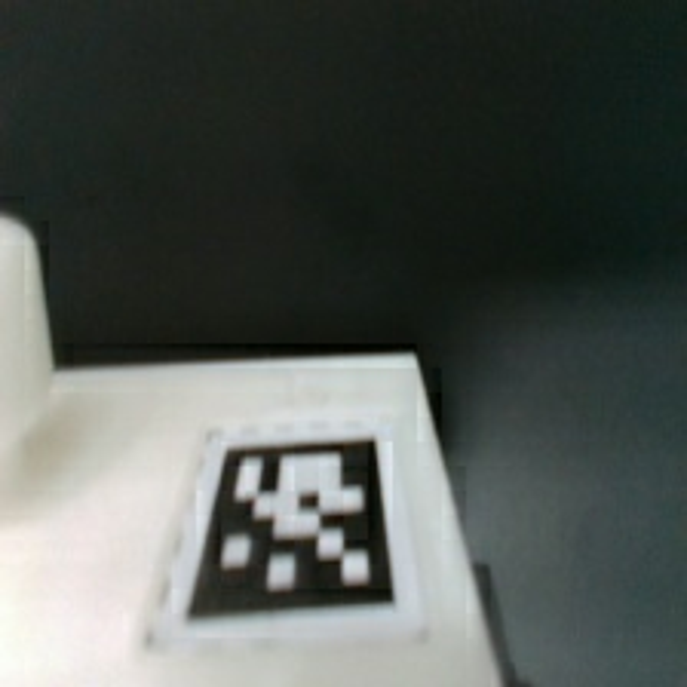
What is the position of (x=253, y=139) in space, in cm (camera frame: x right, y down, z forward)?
(-1.6, -1.8, 7.9)

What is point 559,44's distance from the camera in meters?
0.078

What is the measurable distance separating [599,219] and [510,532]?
0.120ft

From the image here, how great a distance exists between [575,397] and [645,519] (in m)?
0.022

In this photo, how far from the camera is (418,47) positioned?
7.8 cm

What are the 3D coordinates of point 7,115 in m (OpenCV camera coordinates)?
(-0.055, -0.020, 0.078)

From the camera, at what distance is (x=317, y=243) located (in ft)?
0.273

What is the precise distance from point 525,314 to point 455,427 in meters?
0.017

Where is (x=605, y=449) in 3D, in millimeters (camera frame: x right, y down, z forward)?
(49, 12, 92)

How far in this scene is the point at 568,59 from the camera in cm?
7.9

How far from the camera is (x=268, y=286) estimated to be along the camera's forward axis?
0.084 meters

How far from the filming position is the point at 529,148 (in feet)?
0.267

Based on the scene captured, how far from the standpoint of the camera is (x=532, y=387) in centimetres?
9.0

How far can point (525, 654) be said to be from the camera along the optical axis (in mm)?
101

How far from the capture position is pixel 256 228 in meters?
0.082

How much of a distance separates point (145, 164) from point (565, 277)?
0.073 metres

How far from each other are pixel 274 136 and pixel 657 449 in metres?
0.079

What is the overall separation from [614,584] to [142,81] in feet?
0.336
